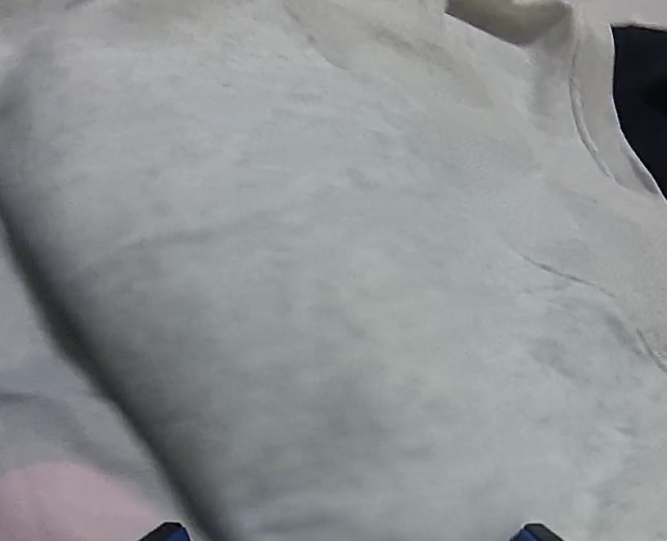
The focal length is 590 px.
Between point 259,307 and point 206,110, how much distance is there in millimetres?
75

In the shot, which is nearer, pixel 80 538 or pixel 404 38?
pixel 80 538

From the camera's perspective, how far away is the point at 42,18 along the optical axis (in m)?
0.207

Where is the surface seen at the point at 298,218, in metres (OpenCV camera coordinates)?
(-0.010, -0.015, 0.175)

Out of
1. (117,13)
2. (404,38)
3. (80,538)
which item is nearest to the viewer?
(80,538)

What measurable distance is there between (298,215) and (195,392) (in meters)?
0.060

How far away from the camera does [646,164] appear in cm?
29.7

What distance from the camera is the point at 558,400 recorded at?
0.543 ft

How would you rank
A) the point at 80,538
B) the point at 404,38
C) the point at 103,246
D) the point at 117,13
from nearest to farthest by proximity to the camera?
the point at 80,538 → the point at 103,246 → the point at 117,13 → the point at 404,38

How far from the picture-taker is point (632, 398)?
17.3 centimetres

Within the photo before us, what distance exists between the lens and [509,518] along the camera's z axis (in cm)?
14.2

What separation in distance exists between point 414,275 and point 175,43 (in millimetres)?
125

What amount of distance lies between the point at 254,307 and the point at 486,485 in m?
0.077

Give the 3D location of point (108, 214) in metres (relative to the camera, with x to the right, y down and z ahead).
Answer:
(-0.066, -0.018, 0.167)

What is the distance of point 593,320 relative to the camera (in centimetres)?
18.6

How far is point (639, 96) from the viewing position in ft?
1.015

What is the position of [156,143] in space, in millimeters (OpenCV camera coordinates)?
(-55, -41, 179)

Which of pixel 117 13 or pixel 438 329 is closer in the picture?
pixel 438 329

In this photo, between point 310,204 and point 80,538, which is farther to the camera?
point 310,204

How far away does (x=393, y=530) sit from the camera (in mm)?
137

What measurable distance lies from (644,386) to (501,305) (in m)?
0.057

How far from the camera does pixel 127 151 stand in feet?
0.579

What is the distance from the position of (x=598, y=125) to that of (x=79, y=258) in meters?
0.272
